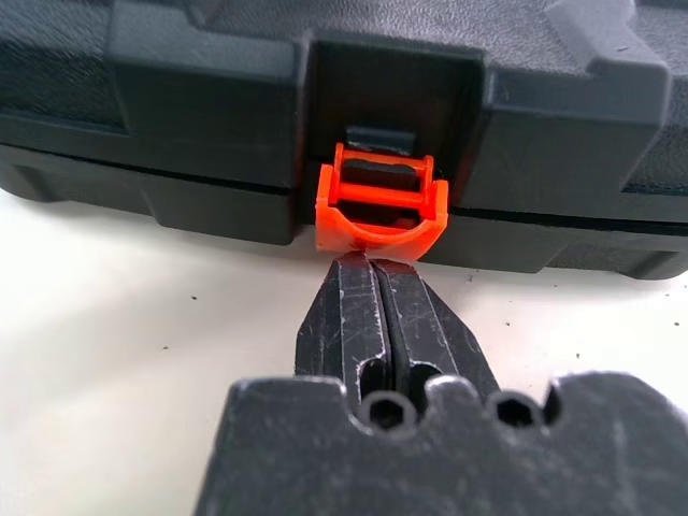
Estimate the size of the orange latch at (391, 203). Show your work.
Actual size ~ 2.7 cm
Edges: (317, 194), (446, 210)
Size in the image = sqrt((446 - 317)**2 + (210 - 194)**2) = 130 px
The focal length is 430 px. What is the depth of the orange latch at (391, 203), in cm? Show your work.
Depth = focal length * actual size / size in the image = 430 * 2.7 / 130 = 8.9 cm
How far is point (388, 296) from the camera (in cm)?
7.7
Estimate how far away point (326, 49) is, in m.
0.077
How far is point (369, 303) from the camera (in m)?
0.073
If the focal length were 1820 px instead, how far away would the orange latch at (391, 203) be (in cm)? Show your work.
Depth = focal length * actual size / size in the image = 1820 * 2.7 / 130 = 37.8 cm
